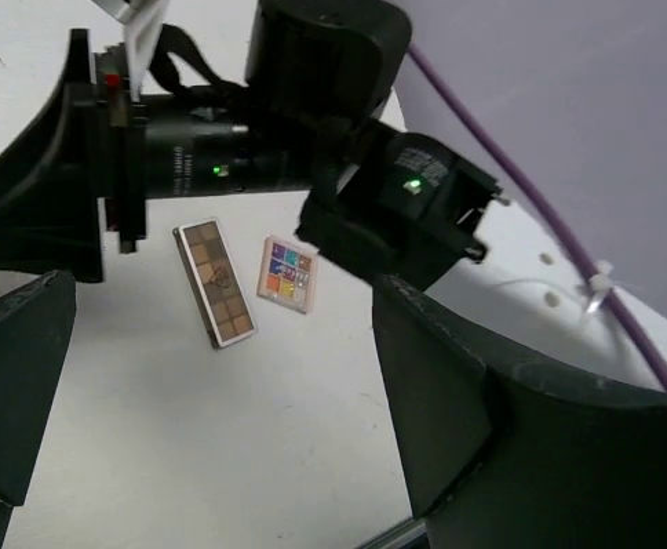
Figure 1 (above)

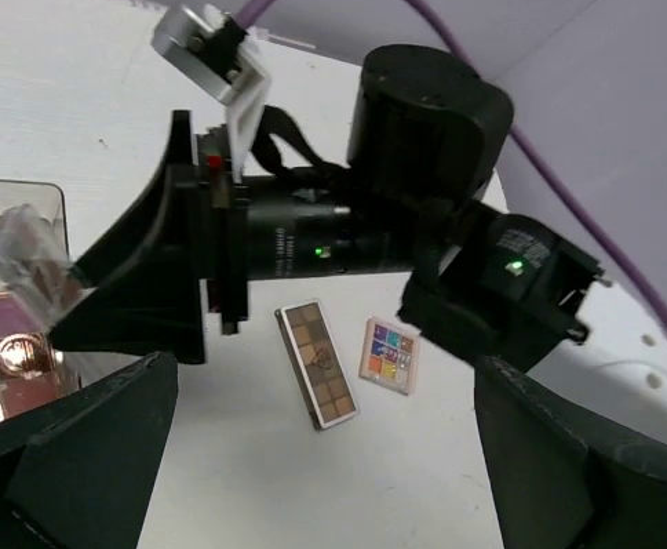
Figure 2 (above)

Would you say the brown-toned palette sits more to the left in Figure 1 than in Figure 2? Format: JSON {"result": "yes"}
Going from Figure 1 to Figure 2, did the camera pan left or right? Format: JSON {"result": "left"}
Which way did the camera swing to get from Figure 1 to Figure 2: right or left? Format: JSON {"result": "left"}
